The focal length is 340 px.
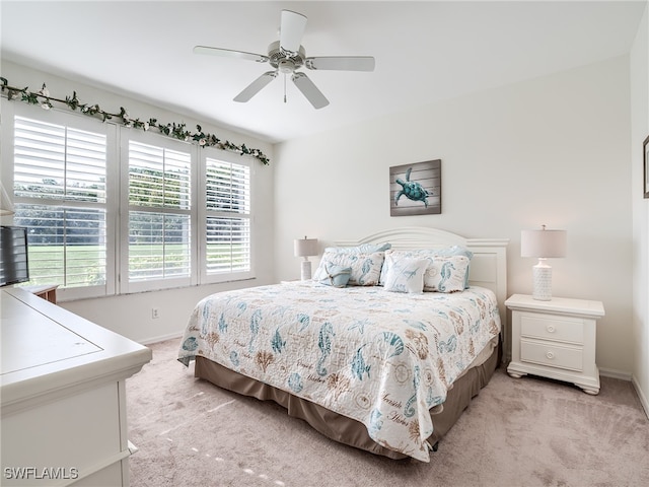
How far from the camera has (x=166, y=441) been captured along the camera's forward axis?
196 cm

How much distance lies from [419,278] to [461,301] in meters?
0.46

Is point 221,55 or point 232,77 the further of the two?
point 232,77

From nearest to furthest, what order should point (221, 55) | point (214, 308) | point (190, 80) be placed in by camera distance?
point (221, 55), point (214, 308), point (190, 80)

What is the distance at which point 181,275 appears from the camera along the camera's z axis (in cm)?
408

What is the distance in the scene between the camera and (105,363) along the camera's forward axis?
2.06 ft

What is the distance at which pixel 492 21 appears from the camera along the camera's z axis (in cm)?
234

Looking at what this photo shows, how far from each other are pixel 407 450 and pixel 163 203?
11.5 feet

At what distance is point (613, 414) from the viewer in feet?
7.29

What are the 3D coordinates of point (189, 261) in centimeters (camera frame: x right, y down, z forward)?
(-165, 22, 415)

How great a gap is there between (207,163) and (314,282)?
216cm

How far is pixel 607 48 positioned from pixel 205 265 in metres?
4.48

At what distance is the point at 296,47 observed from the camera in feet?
7.13

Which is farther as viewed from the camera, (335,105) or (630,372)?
(335,105)

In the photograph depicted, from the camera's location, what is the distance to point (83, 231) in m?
3.30

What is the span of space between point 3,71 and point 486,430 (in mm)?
4588

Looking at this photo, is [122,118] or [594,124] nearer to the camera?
[594,124]

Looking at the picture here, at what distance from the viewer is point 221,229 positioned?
4.54 m

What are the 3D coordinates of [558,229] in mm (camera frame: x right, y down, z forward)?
(2067, -121, 3004)

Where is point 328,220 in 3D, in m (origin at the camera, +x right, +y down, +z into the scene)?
(0.05, -0.31, 4.69)

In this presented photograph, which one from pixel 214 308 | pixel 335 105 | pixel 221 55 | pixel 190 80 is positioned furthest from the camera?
pixel 335 105

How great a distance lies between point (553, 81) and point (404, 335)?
289 cm

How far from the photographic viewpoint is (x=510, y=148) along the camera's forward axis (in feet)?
10.8
